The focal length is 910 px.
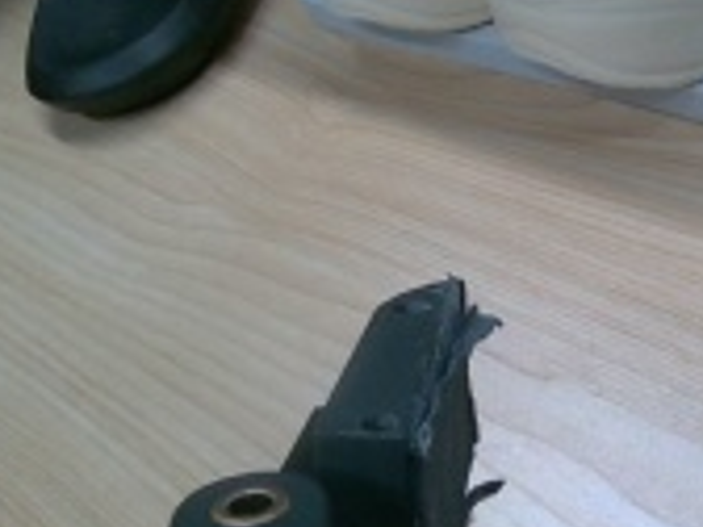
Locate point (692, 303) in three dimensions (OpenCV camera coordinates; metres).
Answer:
(0.086, 0.010, 0.218)

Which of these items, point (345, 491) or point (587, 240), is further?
point (587, 240)

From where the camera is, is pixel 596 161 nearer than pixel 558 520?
No

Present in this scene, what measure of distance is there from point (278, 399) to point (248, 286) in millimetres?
47

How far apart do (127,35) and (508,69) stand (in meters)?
0.160

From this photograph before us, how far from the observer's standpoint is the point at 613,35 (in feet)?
0.782

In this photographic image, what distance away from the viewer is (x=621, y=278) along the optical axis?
233mm

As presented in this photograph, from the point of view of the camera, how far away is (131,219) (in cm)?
34.2

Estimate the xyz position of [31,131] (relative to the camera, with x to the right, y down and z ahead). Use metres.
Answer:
(-0.126, -0.053, 0.413)

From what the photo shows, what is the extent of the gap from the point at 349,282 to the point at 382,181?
0.041m

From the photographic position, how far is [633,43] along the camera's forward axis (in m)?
0.239

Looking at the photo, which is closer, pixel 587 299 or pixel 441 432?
pixel 441 432

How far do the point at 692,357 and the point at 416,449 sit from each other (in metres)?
0.155

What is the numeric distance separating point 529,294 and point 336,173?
9.4 cm

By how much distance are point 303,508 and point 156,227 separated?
27.1 centimetres

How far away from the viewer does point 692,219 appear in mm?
235

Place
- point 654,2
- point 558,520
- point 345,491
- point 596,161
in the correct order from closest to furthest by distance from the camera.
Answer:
1. point 345,491
2. point 558,520
3. point 654,2
4. point 596,161

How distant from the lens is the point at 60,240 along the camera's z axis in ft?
1.158

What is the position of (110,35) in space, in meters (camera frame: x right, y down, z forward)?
(-0.091, -0.089, 0.392)

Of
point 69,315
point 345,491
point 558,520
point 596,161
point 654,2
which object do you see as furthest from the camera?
point 69,315

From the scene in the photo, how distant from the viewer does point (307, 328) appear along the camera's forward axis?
10.67 inches

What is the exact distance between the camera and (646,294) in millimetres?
226

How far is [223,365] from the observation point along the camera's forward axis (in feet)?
0.905
